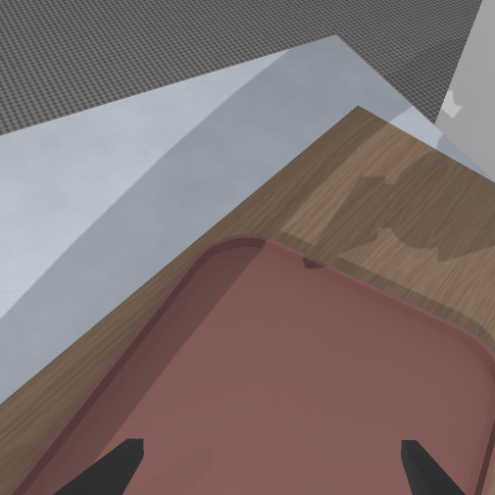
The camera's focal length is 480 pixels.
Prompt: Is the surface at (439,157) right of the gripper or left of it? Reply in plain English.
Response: It's right for the surface at (439,157).

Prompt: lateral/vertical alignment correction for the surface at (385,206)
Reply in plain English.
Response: Adjust 6.7 cm to the right and 7.3 cm up.

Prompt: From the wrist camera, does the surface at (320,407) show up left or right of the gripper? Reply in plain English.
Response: My answer: right.

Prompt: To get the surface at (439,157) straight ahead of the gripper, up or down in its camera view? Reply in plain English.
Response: The answer is up.

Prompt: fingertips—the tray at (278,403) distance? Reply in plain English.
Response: I estimate 12.3 cm.

